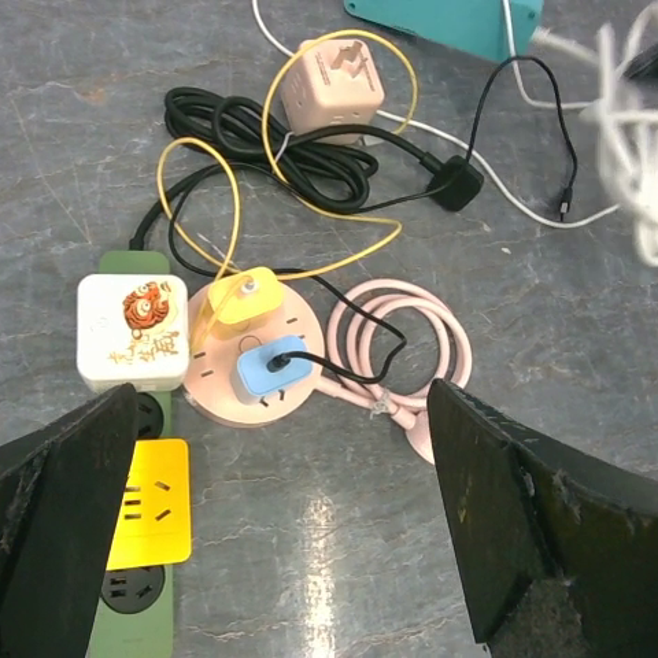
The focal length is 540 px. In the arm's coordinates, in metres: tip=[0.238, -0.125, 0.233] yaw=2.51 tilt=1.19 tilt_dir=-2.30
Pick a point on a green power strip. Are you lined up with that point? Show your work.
Green power strip: pixel (145, 634)
Where the gripper would land if it went straight down: (210, 456)
Gap right in the image ≈ -0.035 m
Gap up in the image ≈ -0.099 m
Image right, in the arm's axes = (cos(yaw), sin(yaw)) = (cos(2.51), sin(2.51)) = (-0.807, 0.590)
Image up, in the arm's axes = (-sin(yaw), cos(yaw)) = (-0.590, -0.807)
Move = gap right · image right + gap up · image up = -0.035 · (-0.807, 0.590) + (-0.099) · (-0.590, -0.807) = (0.087, 0.059) m
Target = tip + move = (0.238, -0.125) + (0.087, 0.059) = (0.325, -0.066) m
Distance to move = √(0.087² + 0.059²) = 0.105 m
Lined up (within 0.02 m)? 0.105 ≥ 0.02, so no
